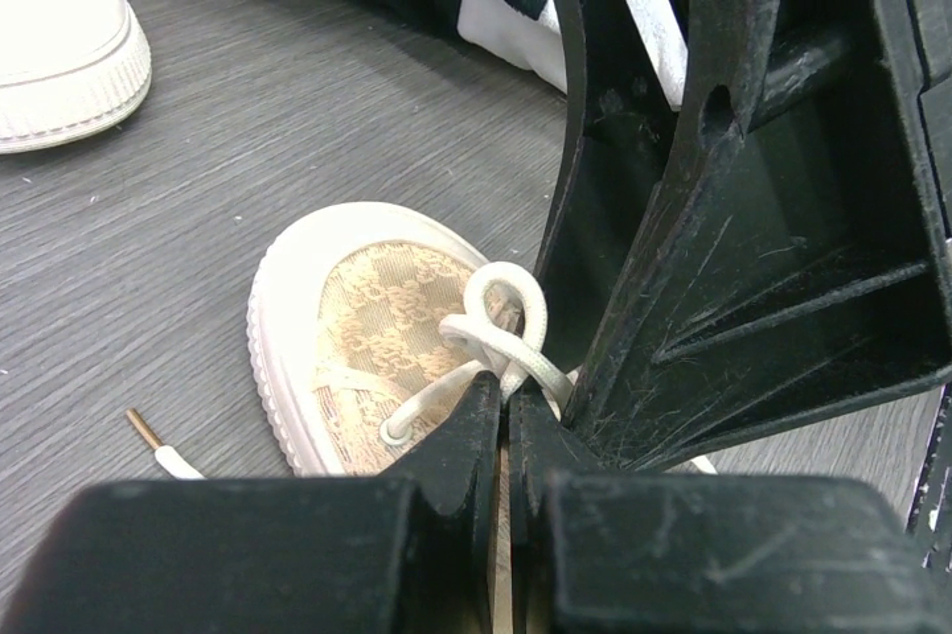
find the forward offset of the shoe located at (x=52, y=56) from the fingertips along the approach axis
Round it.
approx. 5 in
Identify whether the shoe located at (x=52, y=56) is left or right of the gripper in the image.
left
